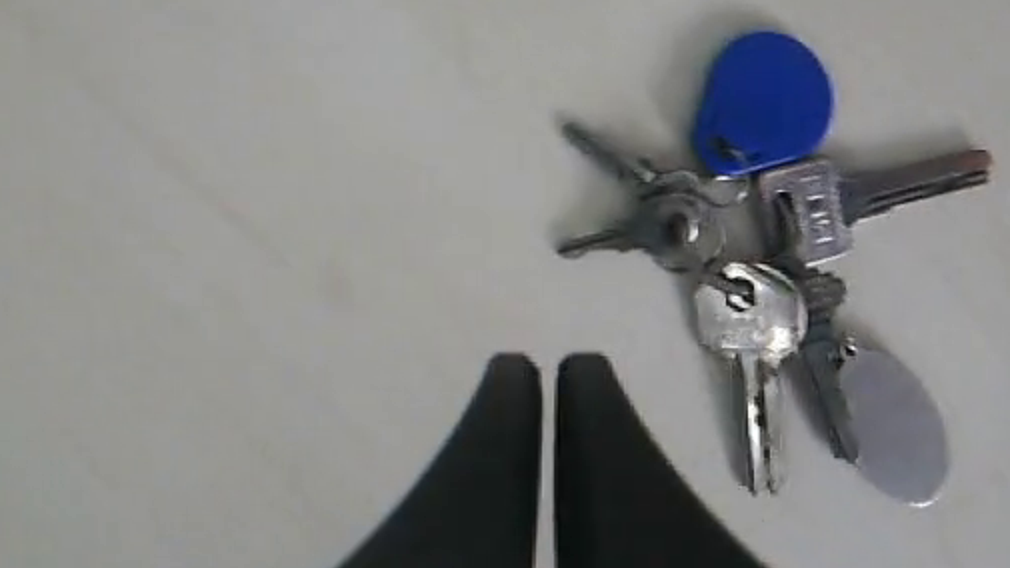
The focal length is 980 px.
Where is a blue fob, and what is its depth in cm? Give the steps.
Location: (763, 117)
Edges: (748, 173), (787, 37)
Apparent size = √((787 - 748)² + (173 - 37)²) = 141 px
Real size ≈ 3.4 cm
Distance from the camera = focal length × real size / apparent size = 980 × 3.4 / 141 = 23.6 cm
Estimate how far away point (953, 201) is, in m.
0.243
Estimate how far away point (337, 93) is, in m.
0.217
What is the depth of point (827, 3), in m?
0.239
